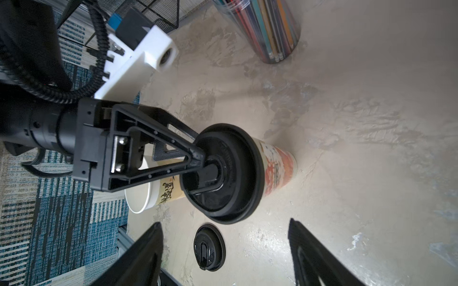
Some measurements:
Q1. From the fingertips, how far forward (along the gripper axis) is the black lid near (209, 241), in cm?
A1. About 16cm

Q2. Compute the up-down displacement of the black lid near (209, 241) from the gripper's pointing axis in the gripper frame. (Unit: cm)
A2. 25cm down

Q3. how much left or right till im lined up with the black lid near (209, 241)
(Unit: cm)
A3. 4cm to the left

